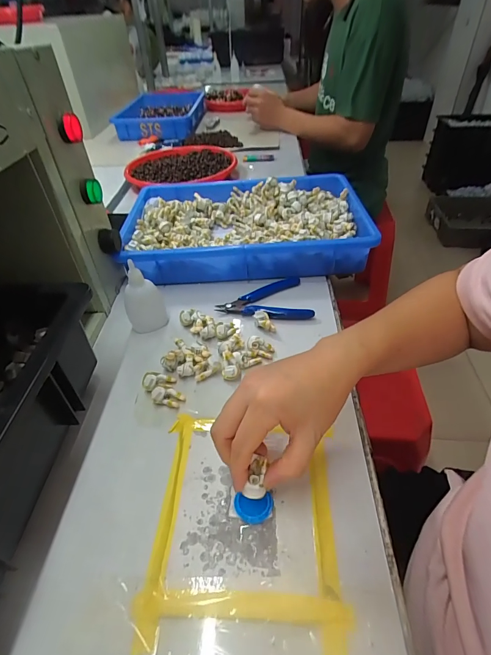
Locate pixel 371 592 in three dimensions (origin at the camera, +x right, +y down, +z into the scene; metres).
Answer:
(0.085, 0.180, 0.238)

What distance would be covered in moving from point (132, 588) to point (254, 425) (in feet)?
0.468

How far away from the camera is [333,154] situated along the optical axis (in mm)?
1024

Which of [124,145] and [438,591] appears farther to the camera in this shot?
[124,145]

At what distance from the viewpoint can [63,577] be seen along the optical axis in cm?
25.3

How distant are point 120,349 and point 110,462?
0.146m

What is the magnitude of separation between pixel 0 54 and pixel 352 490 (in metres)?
0.457

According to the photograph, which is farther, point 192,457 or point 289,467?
point 192,457

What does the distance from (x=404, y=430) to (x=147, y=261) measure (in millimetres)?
491

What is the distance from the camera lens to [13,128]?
29.6cm

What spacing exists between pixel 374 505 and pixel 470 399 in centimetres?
105.1

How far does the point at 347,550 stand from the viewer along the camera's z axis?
257 mm

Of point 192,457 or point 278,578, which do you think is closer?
point 278,578

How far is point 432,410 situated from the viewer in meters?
1.156

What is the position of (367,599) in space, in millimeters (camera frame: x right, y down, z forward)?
(82, 182, 235)

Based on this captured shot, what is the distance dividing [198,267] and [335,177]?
32.9 cm

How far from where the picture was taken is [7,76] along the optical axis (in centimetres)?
29.1

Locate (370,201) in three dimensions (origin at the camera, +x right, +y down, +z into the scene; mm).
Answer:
(444, -447, 1245)

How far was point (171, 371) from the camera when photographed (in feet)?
1.283

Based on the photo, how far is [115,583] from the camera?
248 mm

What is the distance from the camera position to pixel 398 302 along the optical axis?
353mm

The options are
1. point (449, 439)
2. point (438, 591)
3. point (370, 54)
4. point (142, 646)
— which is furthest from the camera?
point (449, 439)

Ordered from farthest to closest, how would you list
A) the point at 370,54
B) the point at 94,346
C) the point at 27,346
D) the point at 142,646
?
1. the point at 370,54
2. the point at 94,346
3. the point at 27,346
4. the point at 142,646
